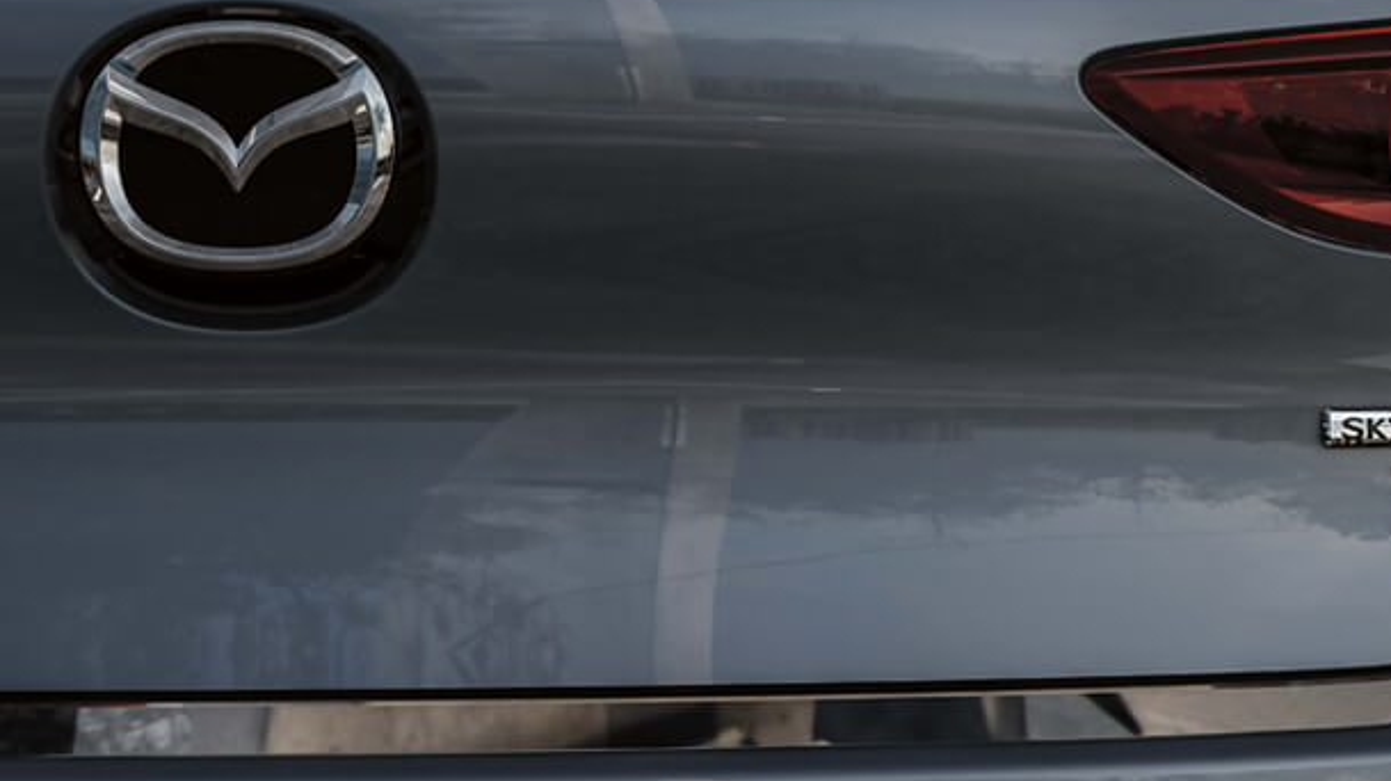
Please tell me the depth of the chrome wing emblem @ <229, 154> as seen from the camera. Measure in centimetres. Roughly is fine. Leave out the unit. 130
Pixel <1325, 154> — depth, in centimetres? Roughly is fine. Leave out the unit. 138
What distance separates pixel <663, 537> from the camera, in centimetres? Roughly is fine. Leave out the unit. 135
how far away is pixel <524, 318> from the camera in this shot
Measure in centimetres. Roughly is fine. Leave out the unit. 134
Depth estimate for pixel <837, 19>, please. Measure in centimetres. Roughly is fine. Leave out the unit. 134
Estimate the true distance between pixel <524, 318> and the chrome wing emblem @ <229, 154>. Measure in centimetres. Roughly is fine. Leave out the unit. 14
